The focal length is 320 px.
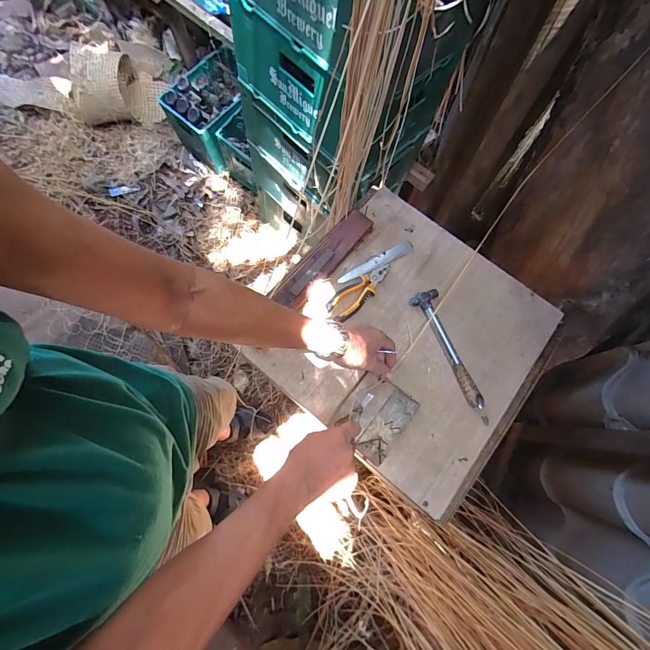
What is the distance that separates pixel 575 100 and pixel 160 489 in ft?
3.04

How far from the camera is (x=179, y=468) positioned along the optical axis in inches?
17.85

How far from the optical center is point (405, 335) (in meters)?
0.62

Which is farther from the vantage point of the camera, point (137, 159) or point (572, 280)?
point (137, 159)

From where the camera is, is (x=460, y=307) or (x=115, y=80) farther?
(x=115, y=80)

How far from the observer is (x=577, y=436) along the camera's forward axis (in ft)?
2.52

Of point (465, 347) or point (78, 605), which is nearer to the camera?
point (78, 605)

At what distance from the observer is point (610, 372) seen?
75.1cm

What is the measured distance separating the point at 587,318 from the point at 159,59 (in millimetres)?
2296

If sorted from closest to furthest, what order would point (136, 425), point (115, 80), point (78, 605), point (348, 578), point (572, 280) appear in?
1. point (78, 605)
2. point (136, 425)
3. point (572, 280)
4. point (348, 578)
5. point (115, 80)

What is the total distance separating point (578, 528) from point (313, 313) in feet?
3.08

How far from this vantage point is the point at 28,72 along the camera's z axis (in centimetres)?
169.2

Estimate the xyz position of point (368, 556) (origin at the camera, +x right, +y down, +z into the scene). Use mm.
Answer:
(140, 740, 1031)

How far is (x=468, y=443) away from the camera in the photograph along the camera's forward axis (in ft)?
1.85

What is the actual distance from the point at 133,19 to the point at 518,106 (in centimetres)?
222.8

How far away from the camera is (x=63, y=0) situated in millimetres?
1809

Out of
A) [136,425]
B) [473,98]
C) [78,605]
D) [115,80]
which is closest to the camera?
[78,605]

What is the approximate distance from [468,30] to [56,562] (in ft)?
3.22

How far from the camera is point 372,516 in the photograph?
42.83 inches

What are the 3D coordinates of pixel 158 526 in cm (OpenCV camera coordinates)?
(-18.1, 21.9, 35.0)

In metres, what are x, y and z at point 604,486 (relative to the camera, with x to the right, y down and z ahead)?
(0.620, 0.358, 0.715)

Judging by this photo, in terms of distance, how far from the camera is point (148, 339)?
115.7cm

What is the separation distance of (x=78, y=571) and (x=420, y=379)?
1.691 feet
